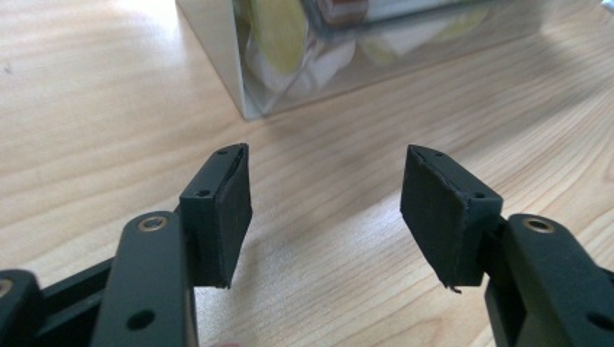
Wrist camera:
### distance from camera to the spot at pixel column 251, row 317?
0.119 m.

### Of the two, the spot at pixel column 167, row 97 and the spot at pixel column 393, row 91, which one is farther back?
The spot at pixel column 393, row 91.

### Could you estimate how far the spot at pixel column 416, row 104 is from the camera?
0.191 m.

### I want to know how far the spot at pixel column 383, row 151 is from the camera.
0.169 m.

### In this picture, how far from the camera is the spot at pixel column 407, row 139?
0.176 m.

